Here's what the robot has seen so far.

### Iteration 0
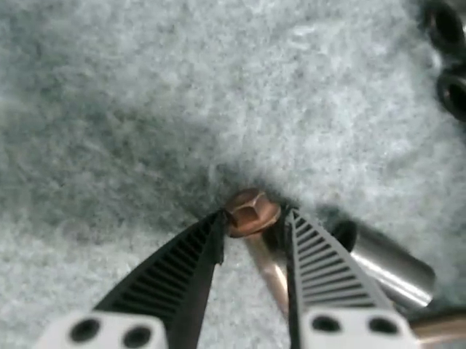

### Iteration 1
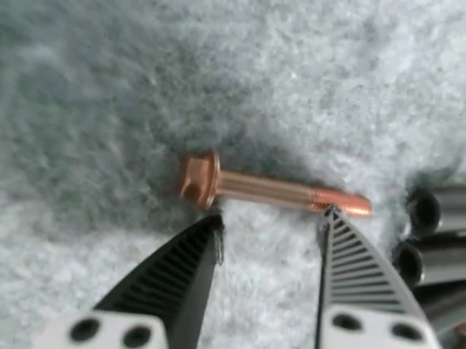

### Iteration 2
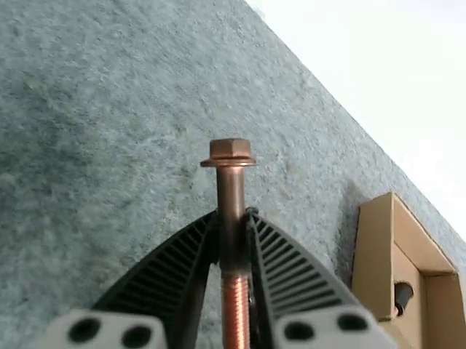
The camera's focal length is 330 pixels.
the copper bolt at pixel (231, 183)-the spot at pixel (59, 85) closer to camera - the copper bolt at pixel (231, 183)
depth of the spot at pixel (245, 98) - 31.3 cm
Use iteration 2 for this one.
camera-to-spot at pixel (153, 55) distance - 25.2 cm
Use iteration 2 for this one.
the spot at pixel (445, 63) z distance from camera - 39.7 cm
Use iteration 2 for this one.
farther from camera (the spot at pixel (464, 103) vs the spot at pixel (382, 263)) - the spot at pixel (464, 103)
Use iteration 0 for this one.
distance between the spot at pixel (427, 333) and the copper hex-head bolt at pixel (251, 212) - 9.8 cm
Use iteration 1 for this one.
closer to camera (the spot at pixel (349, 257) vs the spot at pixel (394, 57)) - the spot at pixel (349, 257)
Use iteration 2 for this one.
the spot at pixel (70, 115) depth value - 18.8 cm
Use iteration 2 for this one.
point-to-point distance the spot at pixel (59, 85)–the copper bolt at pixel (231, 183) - 14.0 cm
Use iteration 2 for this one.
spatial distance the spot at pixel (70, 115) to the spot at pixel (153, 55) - 9.2 cm
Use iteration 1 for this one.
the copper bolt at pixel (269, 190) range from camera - 12.1 cm
